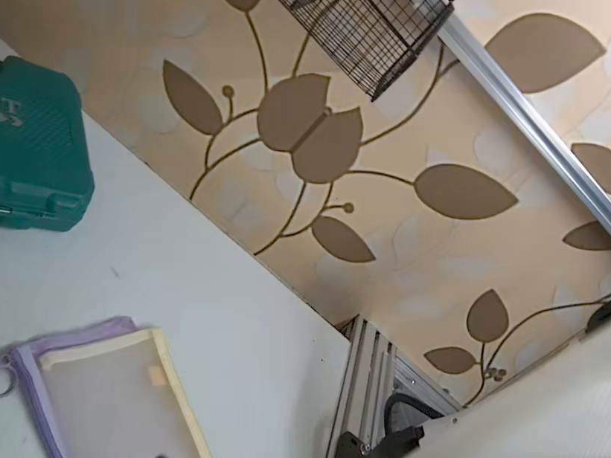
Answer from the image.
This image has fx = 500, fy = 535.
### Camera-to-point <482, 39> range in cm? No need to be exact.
59 centimeters, roughly.

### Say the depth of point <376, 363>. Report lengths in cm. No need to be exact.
That's 77 centimeters.

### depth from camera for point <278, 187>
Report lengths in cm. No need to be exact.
I'd say 76 centimeters.

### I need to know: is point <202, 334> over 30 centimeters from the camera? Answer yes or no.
yes

